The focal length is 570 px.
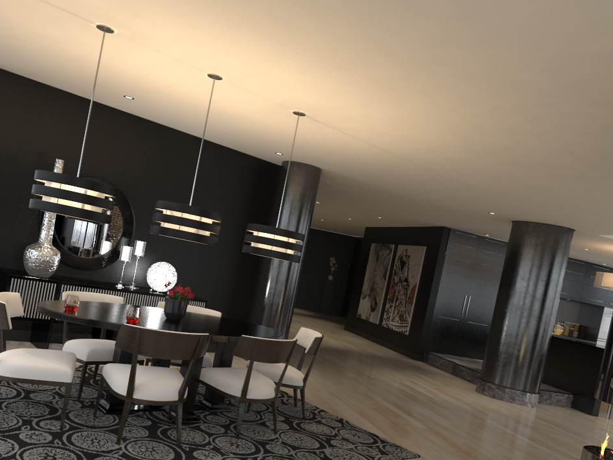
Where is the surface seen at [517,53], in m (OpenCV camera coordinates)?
(1.13, -0.94, 3.17)

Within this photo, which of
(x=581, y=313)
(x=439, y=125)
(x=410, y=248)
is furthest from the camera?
(x=581, y=313)

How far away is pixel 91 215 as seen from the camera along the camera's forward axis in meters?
3.82

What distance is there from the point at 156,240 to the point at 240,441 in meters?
3.51

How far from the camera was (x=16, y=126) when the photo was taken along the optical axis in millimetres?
5937

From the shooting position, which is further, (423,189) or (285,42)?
(423,189)

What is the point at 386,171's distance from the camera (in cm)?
707

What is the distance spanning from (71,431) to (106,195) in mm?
1693

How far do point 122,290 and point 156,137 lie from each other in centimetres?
193

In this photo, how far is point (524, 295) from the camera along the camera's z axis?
28.0 ft

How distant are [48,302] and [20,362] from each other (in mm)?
616

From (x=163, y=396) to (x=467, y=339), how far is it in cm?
898

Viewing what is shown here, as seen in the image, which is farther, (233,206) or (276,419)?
(233,206)

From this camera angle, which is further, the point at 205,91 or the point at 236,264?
the point at 236,264

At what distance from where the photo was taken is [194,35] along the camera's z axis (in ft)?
12.7

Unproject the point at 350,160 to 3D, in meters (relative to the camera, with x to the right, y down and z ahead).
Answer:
(0.52, -0.81, 6.85)

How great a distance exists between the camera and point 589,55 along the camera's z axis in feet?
9.94

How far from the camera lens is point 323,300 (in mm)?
18782

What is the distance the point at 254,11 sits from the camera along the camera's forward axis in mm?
3318

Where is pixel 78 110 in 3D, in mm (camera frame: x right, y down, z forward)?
(-2479, -1297, 6336)

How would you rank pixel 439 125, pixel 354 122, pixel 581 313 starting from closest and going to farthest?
pixel 439 125 < pixel 354 122 < pixel 581 313

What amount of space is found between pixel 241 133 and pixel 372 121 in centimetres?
203

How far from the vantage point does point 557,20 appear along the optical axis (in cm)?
276
